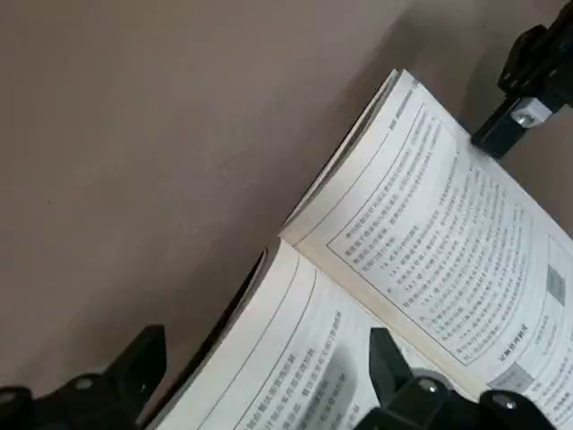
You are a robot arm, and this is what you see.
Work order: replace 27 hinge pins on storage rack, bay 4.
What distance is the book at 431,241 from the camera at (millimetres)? roughly 200 mm
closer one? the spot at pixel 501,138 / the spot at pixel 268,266 the spot at pixel 268,266
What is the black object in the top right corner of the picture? Part of a robot gripper
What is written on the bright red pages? The pages aren't red; they are white or cream with dark print.
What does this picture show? An open book with printed pages lies on a plain brownish surface, with black gripper parts at the edges of the view.
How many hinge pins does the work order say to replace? 27 hinge pins
